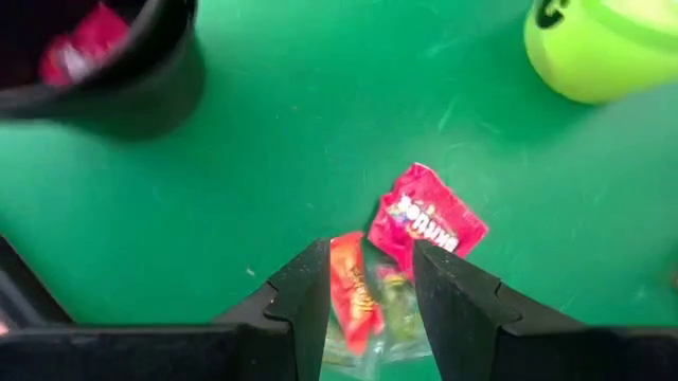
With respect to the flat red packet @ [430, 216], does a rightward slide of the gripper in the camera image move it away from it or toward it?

Toward it

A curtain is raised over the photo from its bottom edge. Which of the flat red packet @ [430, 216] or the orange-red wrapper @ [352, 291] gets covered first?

The orange-red wrapper

